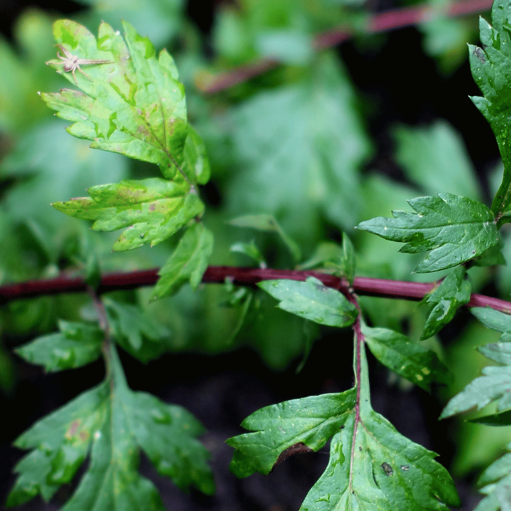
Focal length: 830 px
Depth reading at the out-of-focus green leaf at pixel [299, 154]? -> 9.9 in.
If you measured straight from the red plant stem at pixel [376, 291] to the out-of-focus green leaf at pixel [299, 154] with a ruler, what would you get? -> 4.2 in.
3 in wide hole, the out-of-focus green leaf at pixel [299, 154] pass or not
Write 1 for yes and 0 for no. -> 1
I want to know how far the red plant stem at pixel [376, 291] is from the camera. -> 6.2 in.
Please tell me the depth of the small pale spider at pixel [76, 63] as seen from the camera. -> 5.7 in.
